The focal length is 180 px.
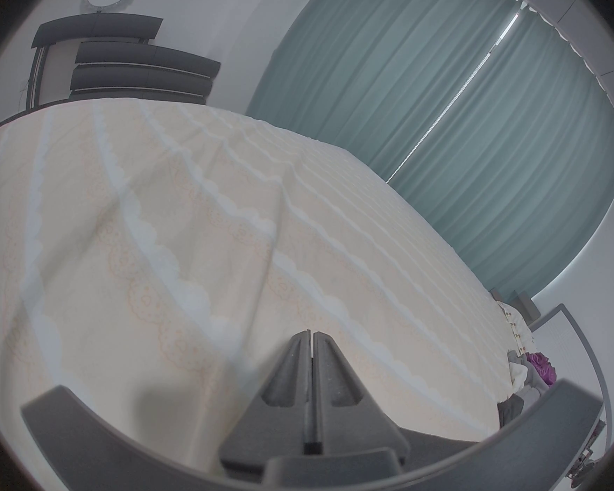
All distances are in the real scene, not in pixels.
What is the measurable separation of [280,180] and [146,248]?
0.187 metres

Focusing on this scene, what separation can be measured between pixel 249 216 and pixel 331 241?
0.096m

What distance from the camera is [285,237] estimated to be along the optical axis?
16.7 centimetres

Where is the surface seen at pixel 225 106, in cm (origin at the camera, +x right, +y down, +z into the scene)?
(-82.6, -138.5, 144.1)

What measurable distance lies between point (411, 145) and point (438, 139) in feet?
0.669

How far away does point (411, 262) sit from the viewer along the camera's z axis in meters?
0.313

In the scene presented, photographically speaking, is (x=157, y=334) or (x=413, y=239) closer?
(x=157, y=334)

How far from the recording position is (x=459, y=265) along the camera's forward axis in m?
0.695

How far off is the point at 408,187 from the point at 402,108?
0.608 m

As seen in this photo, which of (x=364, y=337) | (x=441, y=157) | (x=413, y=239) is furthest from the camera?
(x=441, y=157)

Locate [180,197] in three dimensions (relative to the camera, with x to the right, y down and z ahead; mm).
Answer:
(-105, -40, 129)

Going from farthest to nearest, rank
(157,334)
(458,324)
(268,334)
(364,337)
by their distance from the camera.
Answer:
(458,324) > (364,337) > (268,334) > (157,334)

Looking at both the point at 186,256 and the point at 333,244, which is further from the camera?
the point at 333,244

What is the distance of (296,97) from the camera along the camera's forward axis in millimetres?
1386

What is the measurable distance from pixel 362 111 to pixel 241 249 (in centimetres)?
156.3

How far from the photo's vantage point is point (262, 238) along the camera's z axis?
0.148 meters

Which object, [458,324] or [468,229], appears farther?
[468,229]

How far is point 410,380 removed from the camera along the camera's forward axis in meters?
0.125

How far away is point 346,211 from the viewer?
11.70 inches

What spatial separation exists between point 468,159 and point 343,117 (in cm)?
101.3

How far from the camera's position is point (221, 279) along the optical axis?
0.106 metres

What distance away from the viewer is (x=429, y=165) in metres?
1.082

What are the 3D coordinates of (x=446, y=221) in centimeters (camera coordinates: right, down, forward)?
(104.6, -17.9, 113.6)
